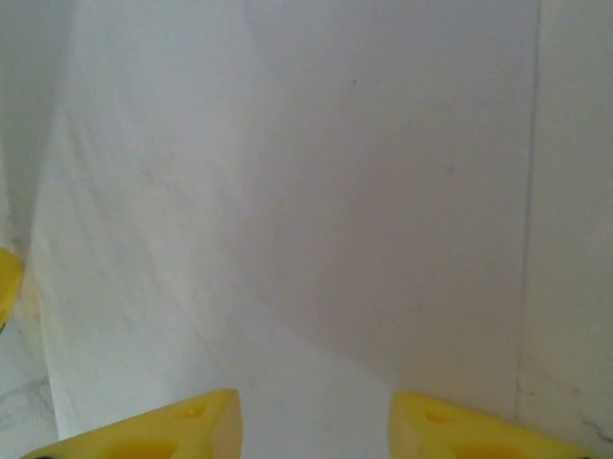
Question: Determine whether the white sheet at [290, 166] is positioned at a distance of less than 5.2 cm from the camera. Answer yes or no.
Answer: No.

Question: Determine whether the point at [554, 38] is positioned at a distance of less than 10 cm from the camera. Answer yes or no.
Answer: Yes.

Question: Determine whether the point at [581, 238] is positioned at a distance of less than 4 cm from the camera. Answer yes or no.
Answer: No.

